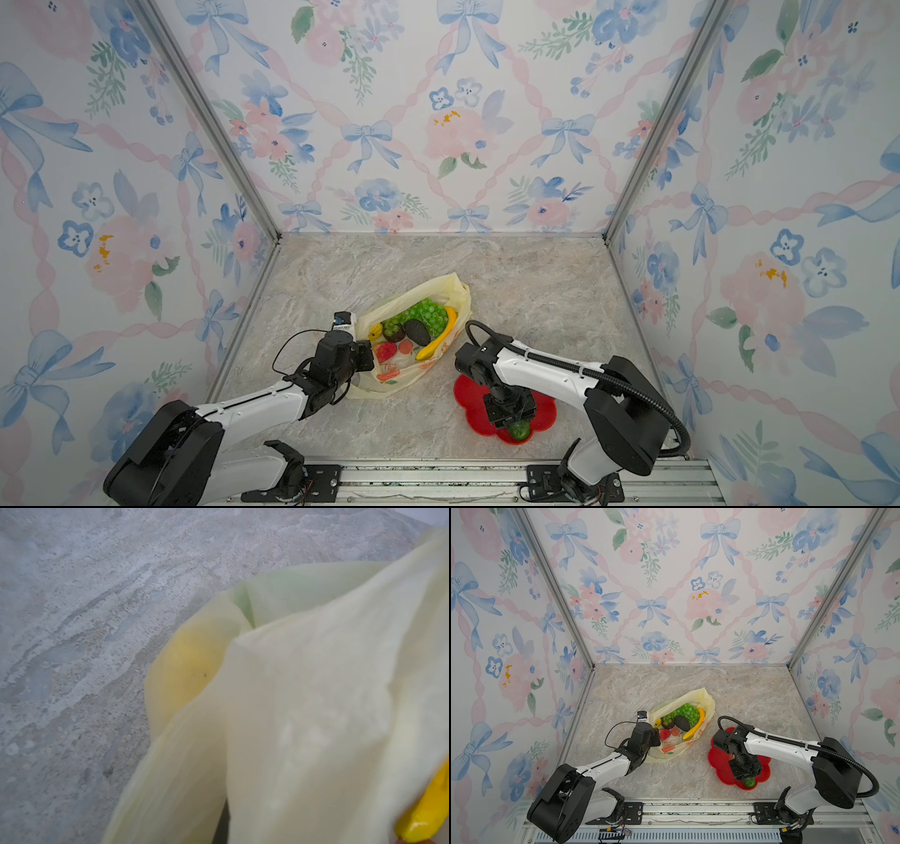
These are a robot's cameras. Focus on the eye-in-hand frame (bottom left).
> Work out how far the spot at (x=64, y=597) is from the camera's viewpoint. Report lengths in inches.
6.6 in
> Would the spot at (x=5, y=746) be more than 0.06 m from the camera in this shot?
yes
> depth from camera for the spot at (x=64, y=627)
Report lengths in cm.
15.9 cm
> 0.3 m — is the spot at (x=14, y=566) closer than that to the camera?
yes
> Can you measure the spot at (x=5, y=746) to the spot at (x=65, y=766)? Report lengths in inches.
1.3 in
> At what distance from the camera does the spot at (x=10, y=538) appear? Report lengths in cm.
17.9 cm
